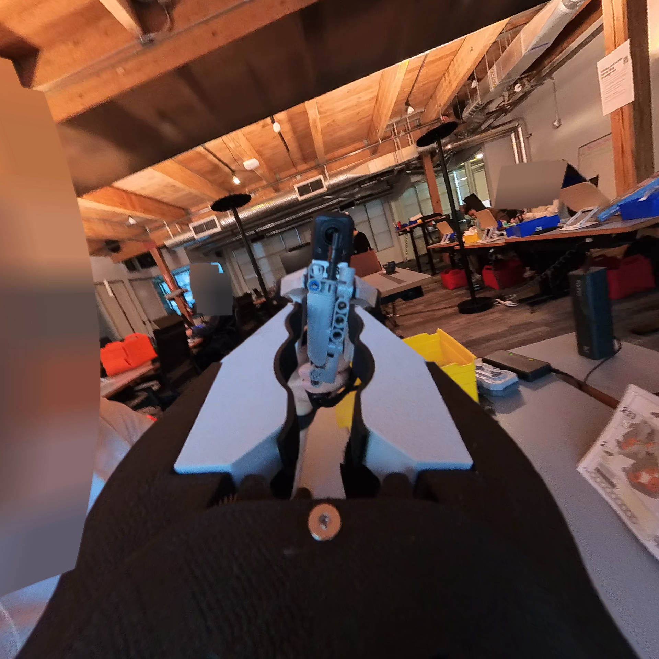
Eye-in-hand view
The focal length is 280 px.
farthest of the spot at pixel (514, 92) and the spot at pixel (621, 107):
The spot at pixel (514, 92).
camera proximity the spot at pixel (288, 411) vs the spot at pixel (625, 401):
The spot at pixel (288, 411).
measured distance the spot at pixel (625, 401) to the spot at pixel (469, 407):
0.41 meters.
line length the spot at pixel (514, 92) to the spot at pixel (288, 411):
6.72 meters.
the spot at pixel (469, 407) observed depth:
0.08 meters.
depth to the spot at pixel (189, 390):
0.08 meters.
